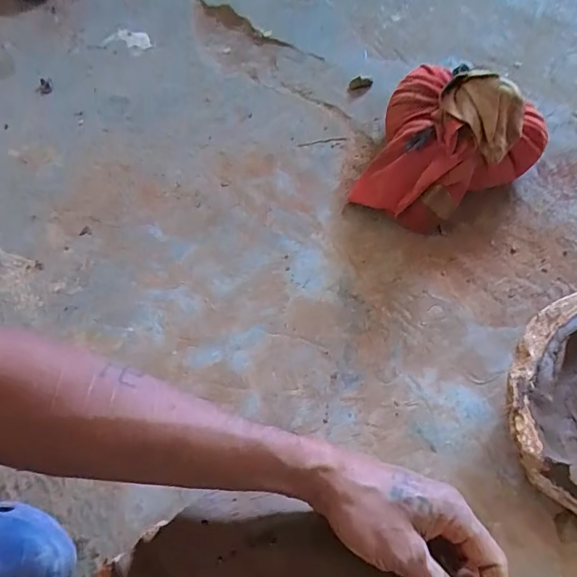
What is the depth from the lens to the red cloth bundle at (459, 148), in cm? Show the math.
Opposite edges: (491, 71), (419, 233)
True size across the line of sight ≈ 19.6 cm
Size in the image = sqrt((491 - 419)^2 + (233 - 71)^2) = 177 px
Focal length ≈ 460 px
Depth = focal length * true size / size in the image = 460 * 19.6 / 177 = 50.9 cm
